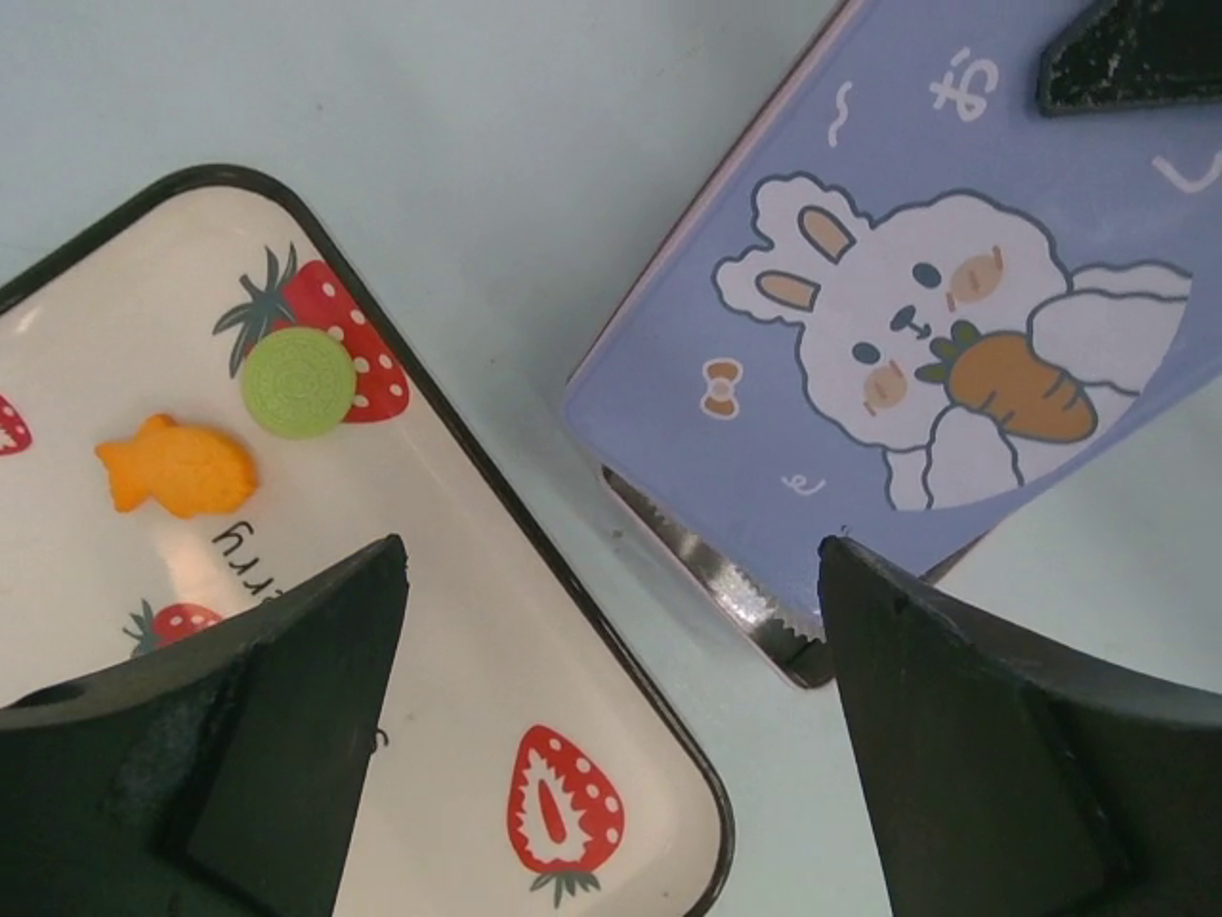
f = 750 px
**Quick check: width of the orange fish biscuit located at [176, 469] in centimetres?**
About 3.6 cm.

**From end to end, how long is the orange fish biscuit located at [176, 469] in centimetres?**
About 6.1 cm.

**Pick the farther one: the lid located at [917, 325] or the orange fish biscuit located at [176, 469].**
It would be the orange fish biscuit.

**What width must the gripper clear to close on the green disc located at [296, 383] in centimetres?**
4.5 cm wide.

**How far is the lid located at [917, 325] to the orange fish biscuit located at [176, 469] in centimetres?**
roughly 26.3 cm

